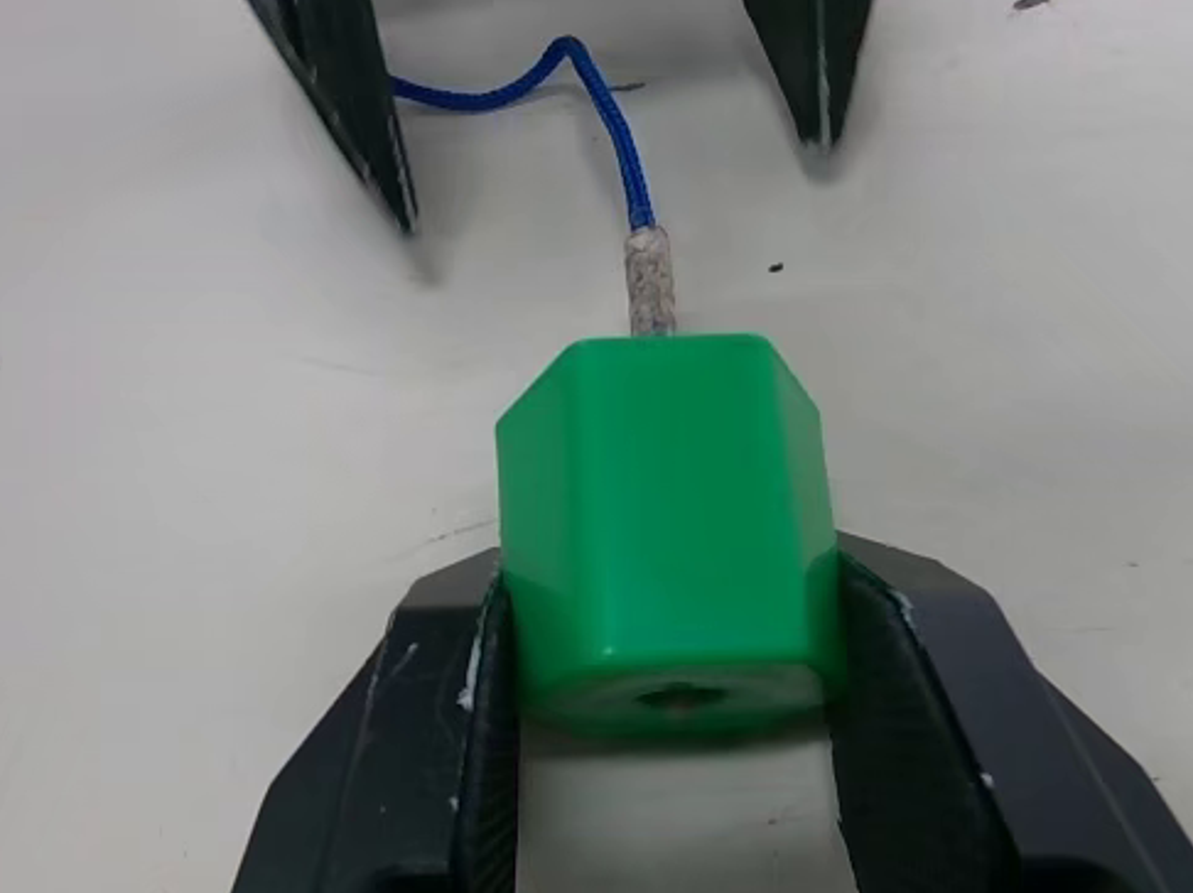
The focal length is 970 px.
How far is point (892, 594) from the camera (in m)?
0.07
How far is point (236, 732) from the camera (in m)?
0.10
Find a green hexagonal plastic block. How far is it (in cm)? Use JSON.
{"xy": [666, 518], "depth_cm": 7.8}
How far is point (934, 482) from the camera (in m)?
0.10
